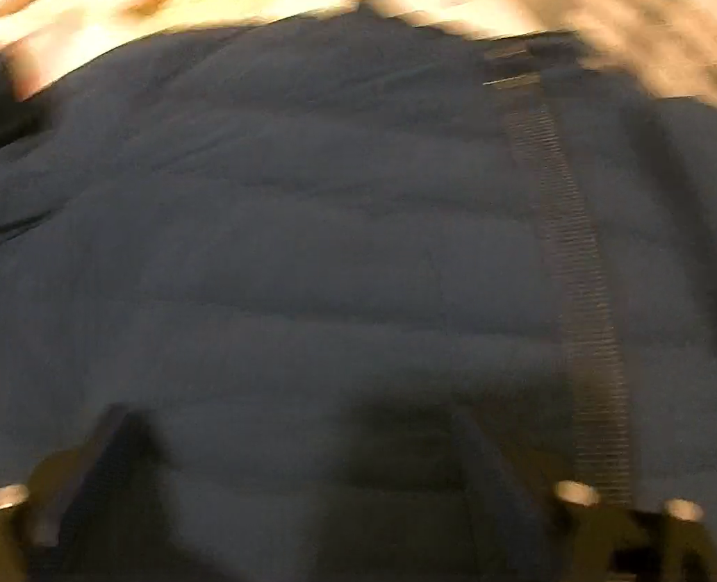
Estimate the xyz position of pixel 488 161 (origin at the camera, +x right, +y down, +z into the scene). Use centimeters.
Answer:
(6.0, -5.8, 18.5)

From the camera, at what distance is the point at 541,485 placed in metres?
0.08

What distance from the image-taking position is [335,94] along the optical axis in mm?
194

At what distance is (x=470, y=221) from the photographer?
0.16 m

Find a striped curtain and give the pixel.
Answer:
[713, 10]

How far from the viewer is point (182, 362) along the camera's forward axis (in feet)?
0.39

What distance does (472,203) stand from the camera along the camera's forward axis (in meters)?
0.17

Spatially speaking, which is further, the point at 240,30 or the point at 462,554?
the point at 240,30

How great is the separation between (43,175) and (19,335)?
0.247 ft

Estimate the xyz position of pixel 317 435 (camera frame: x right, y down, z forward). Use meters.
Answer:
(-0.010, 0.040, 0.114)

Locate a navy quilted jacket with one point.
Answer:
(296, 253)

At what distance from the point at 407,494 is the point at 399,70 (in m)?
0.20

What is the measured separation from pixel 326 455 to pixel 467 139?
152 millimetres

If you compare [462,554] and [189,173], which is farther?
[189,173]

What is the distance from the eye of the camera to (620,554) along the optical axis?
0.181ft

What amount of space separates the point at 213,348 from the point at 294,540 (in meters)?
0.06

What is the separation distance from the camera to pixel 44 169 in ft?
0.47

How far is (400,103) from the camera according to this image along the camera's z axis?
197 millimetres
